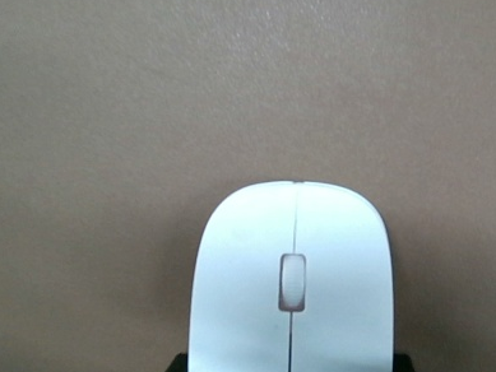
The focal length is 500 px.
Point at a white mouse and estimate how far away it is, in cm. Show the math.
Position in the image: (291, 326)
Opposite edges: (190, 336), (392, 336)
Size in pixels = 392 - 190 = 202 px
Actual size ≈ 5.8 cm
Distance = focal length · actual size / size in pixels = 500 · 5.8 / 202 = 14.4 cm
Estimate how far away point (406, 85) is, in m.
0.15
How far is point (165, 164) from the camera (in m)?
0.16
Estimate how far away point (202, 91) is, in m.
0.15
